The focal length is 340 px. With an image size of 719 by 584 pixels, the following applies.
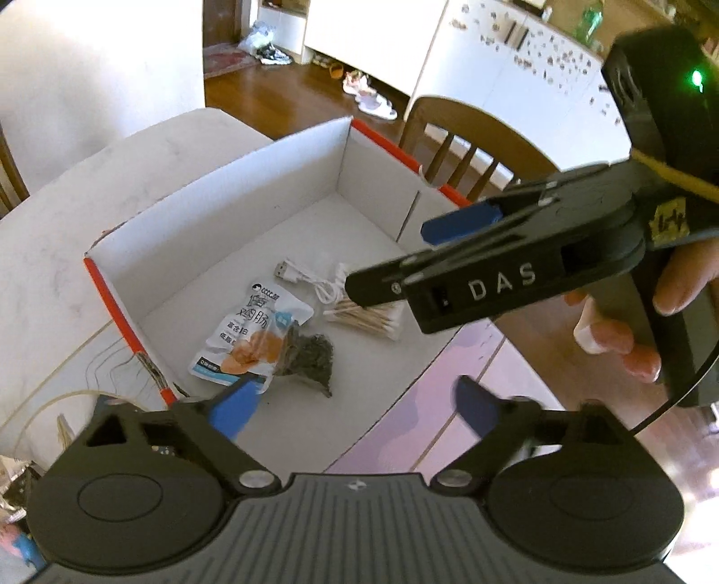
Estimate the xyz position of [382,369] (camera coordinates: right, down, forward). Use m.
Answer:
(0.023, 0.062, 0.293)

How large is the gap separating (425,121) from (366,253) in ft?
1.34

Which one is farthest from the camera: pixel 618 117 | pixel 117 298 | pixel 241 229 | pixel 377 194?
pixel 618 117

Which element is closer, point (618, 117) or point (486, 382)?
point (486, 382)

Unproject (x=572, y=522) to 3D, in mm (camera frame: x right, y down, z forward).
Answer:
(38, 39, 40)

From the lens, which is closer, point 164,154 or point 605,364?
point 164,154

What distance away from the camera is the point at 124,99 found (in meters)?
0.75

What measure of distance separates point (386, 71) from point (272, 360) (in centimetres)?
204.4

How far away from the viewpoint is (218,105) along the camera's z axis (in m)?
1.65

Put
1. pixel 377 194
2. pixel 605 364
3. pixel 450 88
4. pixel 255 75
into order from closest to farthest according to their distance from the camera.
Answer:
pixel 377 194 < pixel 605 364 < pixel 450 88 < pixel 255 75

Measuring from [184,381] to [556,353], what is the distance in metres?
1.46

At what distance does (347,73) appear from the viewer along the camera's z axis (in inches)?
76.95

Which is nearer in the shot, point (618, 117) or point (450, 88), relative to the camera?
point (618, 117)

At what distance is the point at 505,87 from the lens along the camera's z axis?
51.39 inches

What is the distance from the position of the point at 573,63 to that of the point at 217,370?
1.72m

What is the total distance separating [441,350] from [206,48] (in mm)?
3060

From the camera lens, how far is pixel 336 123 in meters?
0.29

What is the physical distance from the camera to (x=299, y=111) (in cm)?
171.9

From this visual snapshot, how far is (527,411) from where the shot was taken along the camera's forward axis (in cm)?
8.2

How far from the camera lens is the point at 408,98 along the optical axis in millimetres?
1816

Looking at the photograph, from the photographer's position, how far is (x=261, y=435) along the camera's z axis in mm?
243

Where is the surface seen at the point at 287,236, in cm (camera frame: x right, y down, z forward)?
(-7.1, -6.5, 34.0)

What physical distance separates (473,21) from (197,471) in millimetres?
1888
